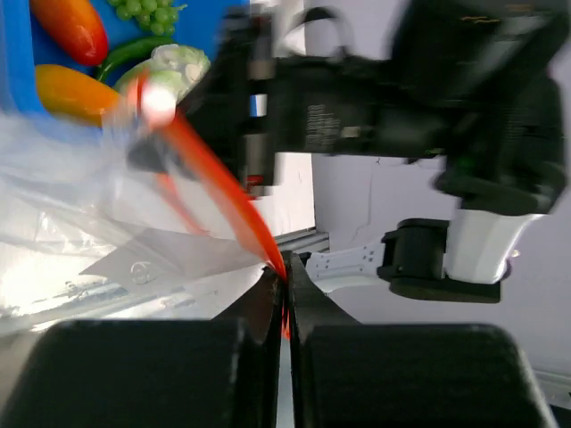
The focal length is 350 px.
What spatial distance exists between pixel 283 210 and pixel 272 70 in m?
0.630

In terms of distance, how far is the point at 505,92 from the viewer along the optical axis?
179 millimetres

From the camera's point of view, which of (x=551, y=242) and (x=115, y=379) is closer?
(x=115, y=379)

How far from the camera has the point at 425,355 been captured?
0.102ft

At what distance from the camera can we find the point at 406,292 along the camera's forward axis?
0.427m

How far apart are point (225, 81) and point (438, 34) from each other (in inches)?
4.19

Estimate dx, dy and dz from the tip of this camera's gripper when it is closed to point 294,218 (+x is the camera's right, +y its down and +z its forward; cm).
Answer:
(2.2, -0.4, 69.8)

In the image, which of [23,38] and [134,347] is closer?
[134,347]

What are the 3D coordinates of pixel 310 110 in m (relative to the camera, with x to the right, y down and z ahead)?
(0.013, -0.057, 0.194)

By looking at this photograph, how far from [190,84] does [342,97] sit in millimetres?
333

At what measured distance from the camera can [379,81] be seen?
19.2cm

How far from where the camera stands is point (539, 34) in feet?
0.513

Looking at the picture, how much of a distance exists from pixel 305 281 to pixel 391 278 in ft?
1.162

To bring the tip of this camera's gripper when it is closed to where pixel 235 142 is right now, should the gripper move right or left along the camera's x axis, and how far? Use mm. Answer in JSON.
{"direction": "left", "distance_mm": 28}

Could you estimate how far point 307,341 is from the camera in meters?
0.039

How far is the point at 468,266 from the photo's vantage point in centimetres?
36.4

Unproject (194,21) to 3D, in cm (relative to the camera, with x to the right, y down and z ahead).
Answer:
(-13.9, -28.6, 52.1)

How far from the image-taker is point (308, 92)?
0.624 ft

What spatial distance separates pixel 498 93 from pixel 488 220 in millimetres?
141

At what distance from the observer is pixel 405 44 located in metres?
0.167

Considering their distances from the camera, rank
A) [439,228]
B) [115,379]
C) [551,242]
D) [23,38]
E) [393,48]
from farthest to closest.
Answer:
[551,242] > [439,228] > [23,38] > [393,48] > [115,379]

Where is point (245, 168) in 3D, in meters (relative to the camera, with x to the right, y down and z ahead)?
(-0.025, -0.026, 0.210)

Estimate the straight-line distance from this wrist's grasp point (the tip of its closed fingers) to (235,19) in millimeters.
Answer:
119

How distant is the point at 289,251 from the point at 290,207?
0.104m

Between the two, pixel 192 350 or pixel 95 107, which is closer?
pixel 192 350

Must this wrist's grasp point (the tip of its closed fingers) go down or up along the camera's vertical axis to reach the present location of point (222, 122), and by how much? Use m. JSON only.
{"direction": "up", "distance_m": 0.070}

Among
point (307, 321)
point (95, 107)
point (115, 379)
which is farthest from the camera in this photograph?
point (95, 107)
